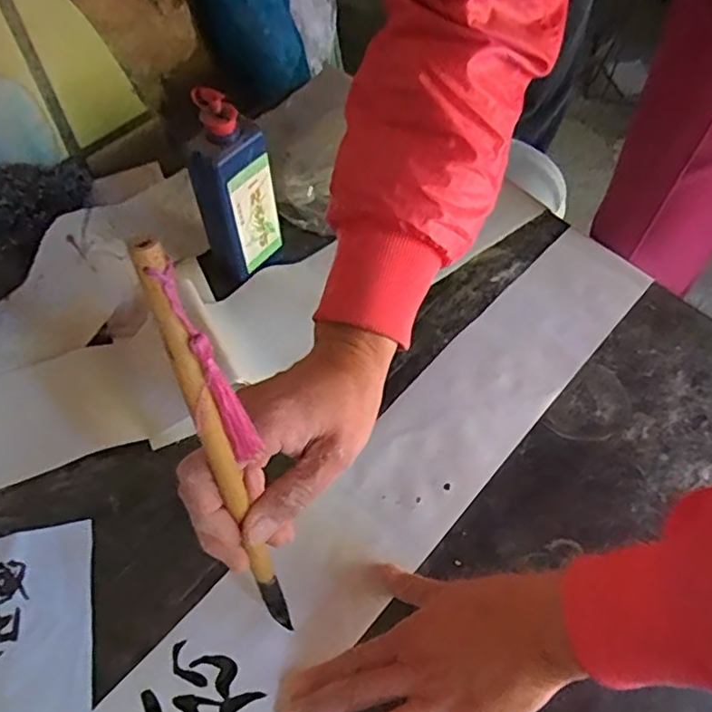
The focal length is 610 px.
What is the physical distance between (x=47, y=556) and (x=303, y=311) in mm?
292

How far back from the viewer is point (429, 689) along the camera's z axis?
0.320 metres

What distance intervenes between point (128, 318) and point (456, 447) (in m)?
0.287

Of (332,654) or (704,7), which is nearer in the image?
(332,654)

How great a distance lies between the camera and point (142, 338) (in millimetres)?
510

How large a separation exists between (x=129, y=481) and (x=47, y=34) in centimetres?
42.3

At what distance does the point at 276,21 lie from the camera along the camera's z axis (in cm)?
73.3

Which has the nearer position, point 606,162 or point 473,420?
point 473,420

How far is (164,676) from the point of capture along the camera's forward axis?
1.200 ft

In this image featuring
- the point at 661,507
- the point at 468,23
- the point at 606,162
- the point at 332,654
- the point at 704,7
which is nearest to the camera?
the point at 468,23

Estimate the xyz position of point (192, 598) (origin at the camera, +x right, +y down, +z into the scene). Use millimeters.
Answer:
(-108, 162, 395)

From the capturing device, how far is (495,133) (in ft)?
1.198

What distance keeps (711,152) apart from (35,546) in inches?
23.70

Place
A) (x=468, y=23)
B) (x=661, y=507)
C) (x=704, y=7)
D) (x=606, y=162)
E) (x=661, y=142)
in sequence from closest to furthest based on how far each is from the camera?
1. (x=468, y=23)
2. (x=661, y=507)
3. (x=704, y=7)
4. (x=661, y=142)
5. (x=606, y=162)

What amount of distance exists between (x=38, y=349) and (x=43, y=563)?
7.02 inches

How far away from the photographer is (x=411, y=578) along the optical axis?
0.388 m

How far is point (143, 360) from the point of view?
50.1 cm

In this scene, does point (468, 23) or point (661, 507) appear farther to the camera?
point (661, 507)

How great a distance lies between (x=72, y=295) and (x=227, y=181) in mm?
167

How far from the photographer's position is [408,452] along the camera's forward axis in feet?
1.502

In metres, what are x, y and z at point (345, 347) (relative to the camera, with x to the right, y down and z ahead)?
(-0.005, -0.003, 0.345)

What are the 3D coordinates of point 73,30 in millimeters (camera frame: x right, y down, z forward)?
(-263, -300, 623)

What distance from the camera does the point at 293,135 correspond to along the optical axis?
66.2 cm
